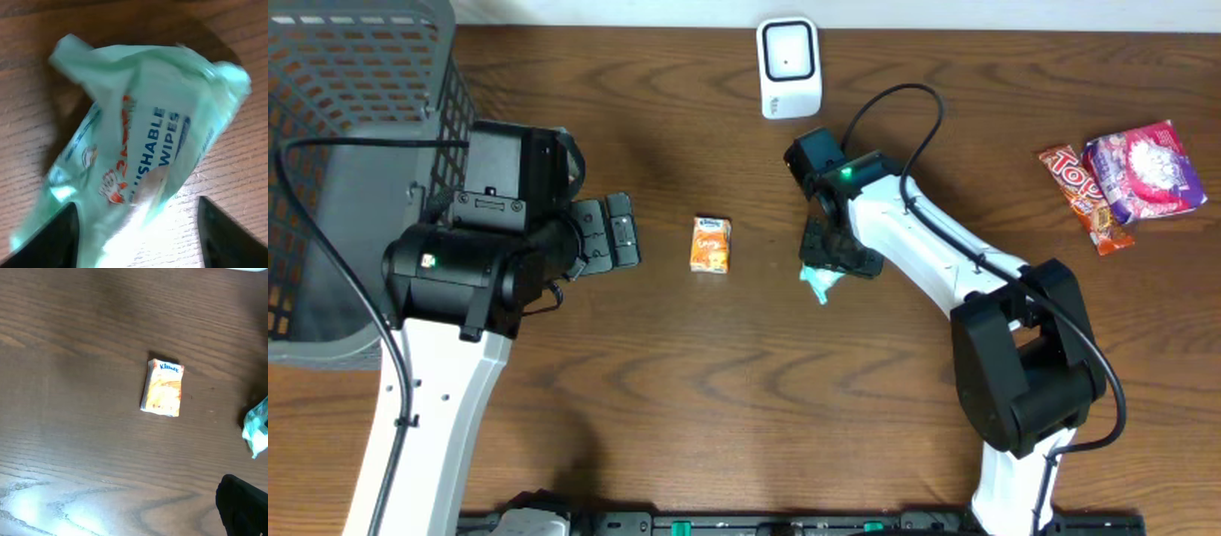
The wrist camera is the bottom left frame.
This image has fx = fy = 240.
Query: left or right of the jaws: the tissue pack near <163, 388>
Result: Right
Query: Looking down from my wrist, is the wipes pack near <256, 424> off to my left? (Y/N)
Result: N
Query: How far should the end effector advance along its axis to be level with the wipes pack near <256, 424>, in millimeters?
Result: 236 millimeters
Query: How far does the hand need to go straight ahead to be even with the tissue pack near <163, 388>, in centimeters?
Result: 23.7 centimeters
